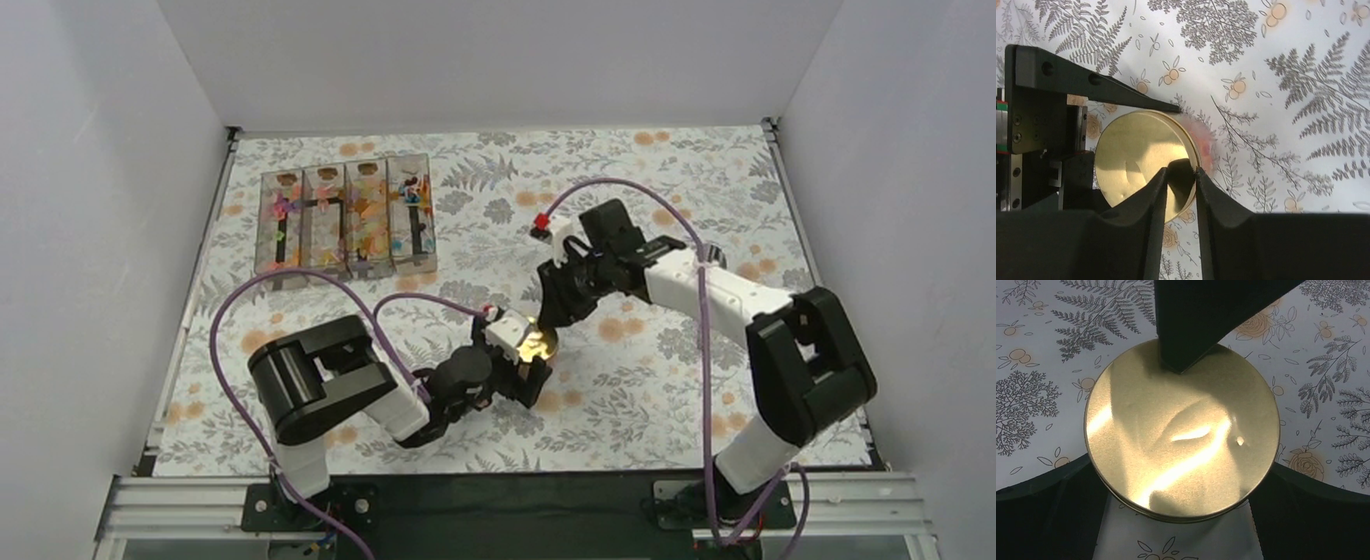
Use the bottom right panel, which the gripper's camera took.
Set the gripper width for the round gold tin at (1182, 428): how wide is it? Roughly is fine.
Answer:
8 centimeters.
